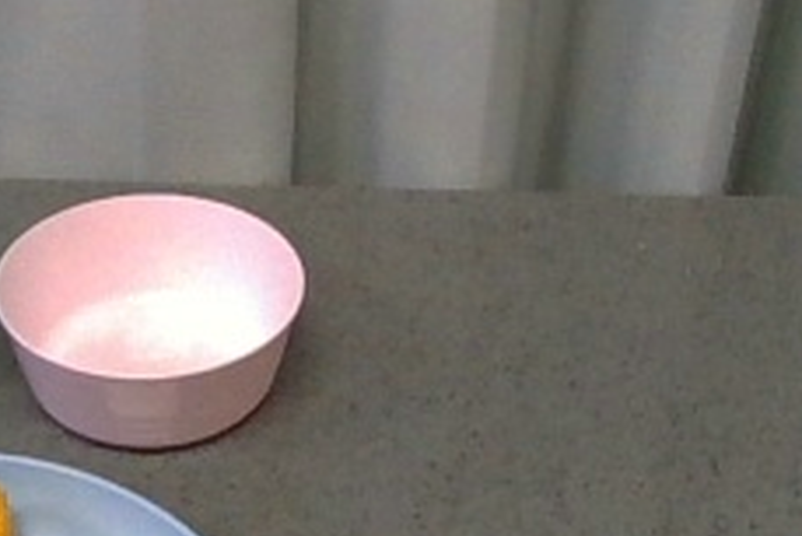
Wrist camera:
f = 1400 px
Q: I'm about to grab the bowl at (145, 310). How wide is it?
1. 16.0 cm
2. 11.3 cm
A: 2
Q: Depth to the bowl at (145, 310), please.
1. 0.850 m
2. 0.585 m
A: 2
